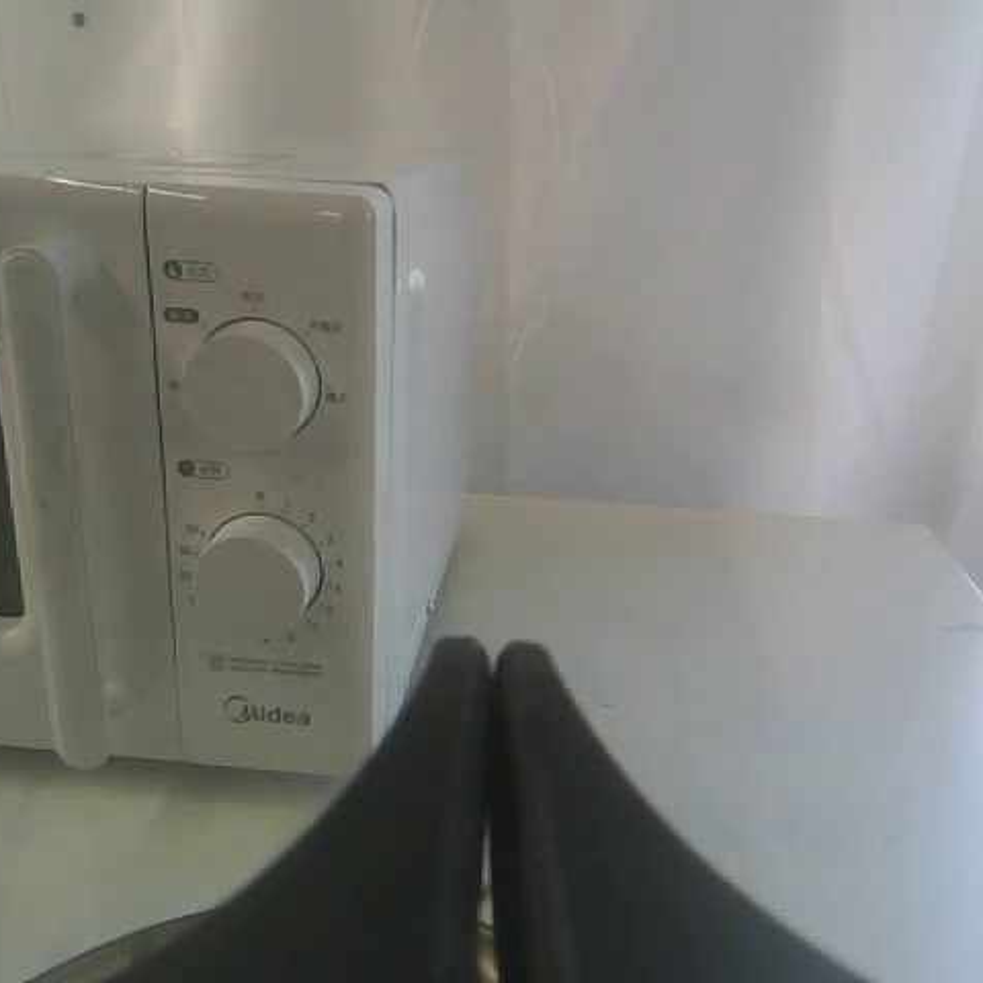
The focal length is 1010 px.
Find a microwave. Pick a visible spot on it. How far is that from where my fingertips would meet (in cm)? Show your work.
Where the fingertips would meet: pixel (486, 717), depth: about 12.0 cm
Microwave: pixel (281, 472), depth: about 31.8 cm
Forward = object depth - fingertip depth = 31.8 - 12.0 = 19.8 cm
Right of the fingertips: about -6.5 cm
Down from the fingertips: about -2.5 cm
Total distance = sqrt(forward^2 + right^2 + down^2) = sqrt(19.8^2 + (-6.5)^2 + (-2.5)^2) = 21.0 cm
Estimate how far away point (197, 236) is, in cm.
29.4
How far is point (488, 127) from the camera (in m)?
0.60
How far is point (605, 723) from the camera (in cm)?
41.4
